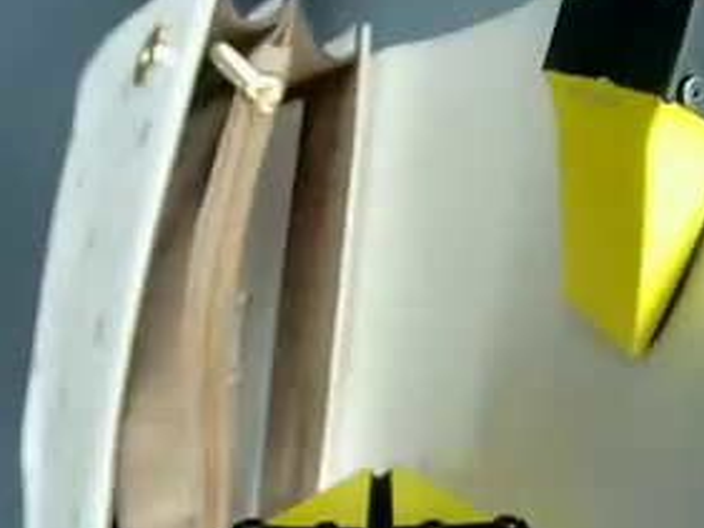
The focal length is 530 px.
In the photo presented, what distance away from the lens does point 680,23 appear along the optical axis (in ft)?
0.189

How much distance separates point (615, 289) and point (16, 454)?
23.8cm

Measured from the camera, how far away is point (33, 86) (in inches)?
7.85

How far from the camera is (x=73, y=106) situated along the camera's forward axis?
0.211 metres

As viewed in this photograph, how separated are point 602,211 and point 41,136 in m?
0.223

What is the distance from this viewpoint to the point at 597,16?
2.62 inches

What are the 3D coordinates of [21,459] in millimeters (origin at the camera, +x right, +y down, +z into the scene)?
(-149, 86, 194)

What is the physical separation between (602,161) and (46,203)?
21.7 cm

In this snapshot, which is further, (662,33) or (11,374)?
(11,374)

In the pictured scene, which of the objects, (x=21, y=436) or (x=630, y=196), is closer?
(x=630, y=196)

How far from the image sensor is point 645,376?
0.083 meters

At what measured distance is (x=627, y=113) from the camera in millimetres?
66

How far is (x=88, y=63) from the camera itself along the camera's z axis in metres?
0.214

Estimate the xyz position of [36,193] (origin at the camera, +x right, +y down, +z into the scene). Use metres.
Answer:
(-0.138, -0.031, 0.203)

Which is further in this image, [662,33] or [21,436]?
[21,436]

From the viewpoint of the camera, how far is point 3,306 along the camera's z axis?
194mm

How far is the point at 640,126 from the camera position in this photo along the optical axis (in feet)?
0.214

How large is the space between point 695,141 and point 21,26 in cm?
25.7

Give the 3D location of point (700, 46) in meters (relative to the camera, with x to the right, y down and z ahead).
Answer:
(0.048, -0.031, 0.058)

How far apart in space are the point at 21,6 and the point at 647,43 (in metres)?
0.252

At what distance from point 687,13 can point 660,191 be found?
0.027 m
